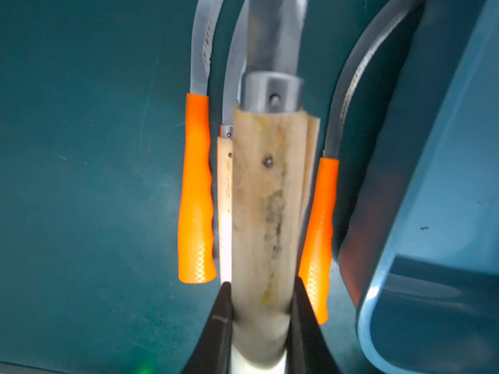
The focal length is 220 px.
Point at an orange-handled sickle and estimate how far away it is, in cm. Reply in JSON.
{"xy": [196, 238], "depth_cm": 17.6}
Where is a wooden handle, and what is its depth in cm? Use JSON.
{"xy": [224, 142], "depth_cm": 15.8}
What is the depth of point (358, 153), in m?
0.179
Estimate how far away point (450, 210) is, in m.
0.189
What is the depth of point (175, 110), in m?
0.168
